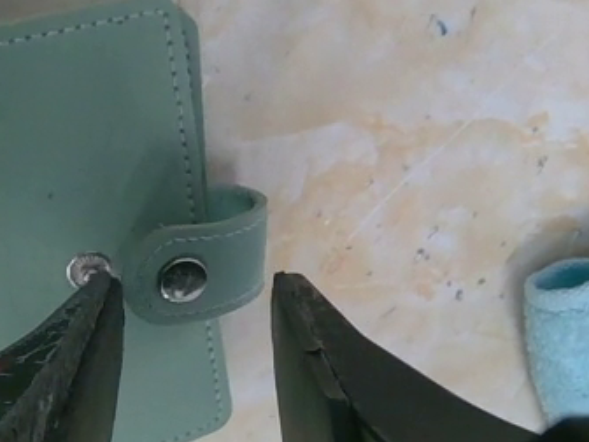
Q1. If I'm looking through this camera, how far away is the point at <109, 42>? Give it in centimeters. Tell me briefly.
A1. Estimated at 13.4 centimeters.

Q2. Estimate the camera's range to the point at <400, 393>. Give it in centimeters. Tell me briefly.
A2. About 8.9 centimeters from the camera.

Q3. Range to the point at <270, 37>? Give it in centimeters. Tell me briefly.
A3. Looks like 16.5 centimeters.

Q4. In this image, which is closer: the point at <491, 269> or the point at <423, 413>? Tell me briefly.
A4. The point at <423, 413> is closer.

Q5. From where the camera is, is the point at <425, 402> the more distant one compared to the point at <393, 176>?
A5. Nope.

